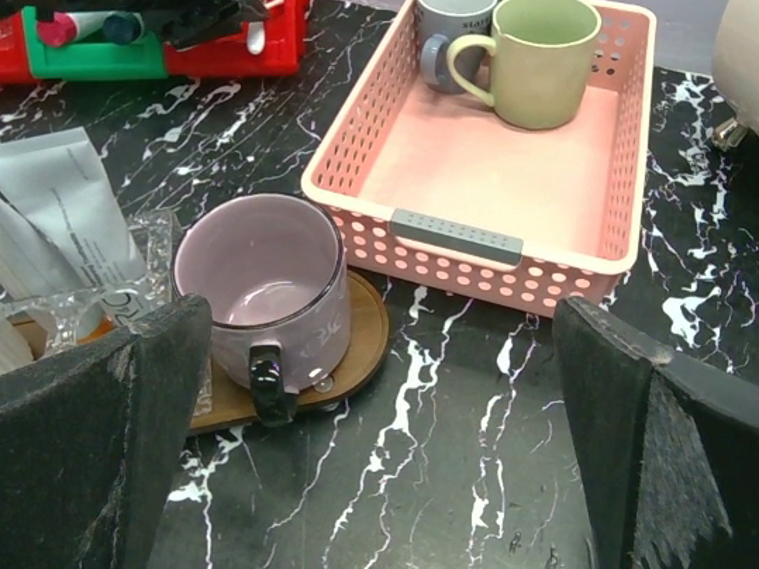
> how far left or right do the fingers have to go to be in line with the pink basket @ <482, 209>
In inches, please.
3 to the right
> remaining gripper advance to the pink basket @ <482, 209>? In inches, please. Digits only.
10
